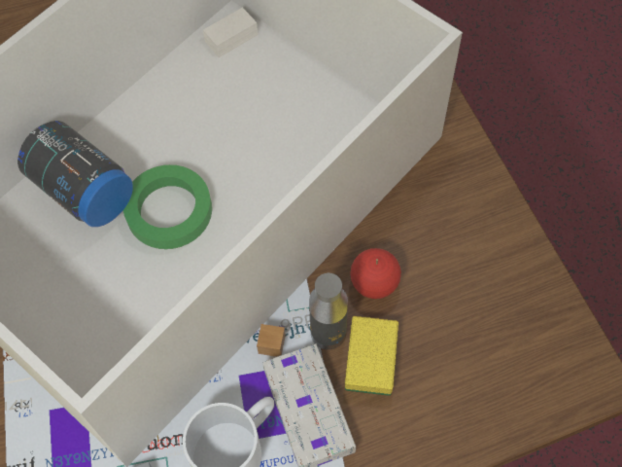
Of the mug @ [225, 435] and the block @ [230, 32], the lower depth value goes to the mug.
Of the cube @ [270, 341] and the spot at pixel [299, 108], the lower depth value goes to the cube @ [270, 341].
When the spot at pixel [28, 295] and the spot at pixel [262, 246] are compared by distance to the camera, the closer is the spot at pixel [262, 246].
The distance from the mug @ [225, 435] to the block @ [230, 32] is 58.0 cm.
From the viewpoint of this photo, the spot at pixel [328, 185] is 101.2 cm away.
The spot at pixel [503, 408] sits 107.5 cm from the camera.
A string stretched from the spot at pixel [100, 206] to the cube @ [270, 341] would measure 27.2 cm.
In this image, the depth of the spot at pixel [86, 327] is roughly 112.7 cm.
